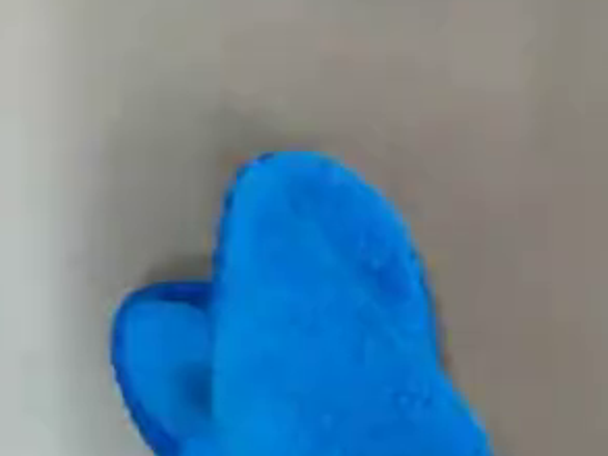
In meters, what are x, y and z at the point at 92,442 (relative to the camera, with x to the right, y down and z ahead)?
(-0.044, 0.045, 0.172)

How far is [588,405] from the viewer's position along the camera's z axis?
0.503ft

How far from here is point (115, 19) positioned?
156 millimetres

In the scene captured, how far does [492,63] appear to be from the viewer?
0.479ft

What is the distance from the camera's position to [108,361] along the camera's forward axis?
0.17 metres

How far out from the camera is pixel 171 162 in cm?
15.9

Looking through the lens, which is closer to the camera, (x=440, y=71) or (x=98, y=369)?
(x=440, y=71)

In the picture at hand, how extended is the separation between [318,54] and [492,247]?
48 millimetres

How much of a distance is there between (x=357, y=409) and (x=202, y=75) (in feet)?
0.22

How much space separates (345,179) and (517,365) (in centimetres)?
5.1

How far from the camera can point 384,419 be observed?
0.439 feet

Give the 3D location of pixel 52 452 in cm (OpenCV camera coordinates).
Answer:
(-5.2, 4.8, 17.4)

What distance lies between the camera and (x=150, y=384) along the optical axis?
14.8 cm

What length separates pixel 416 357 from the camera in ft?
0.46

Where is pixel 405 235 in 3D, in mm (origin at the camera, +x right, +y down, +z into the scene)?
(18, 1, 144)

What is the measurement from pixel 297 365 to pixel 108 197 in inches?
2.05

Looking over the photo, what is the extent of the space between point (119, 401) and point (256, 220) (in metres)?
0.06

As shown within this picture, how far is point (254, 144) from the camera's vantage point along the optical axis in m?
0.16

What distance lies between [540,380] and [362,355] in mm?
42
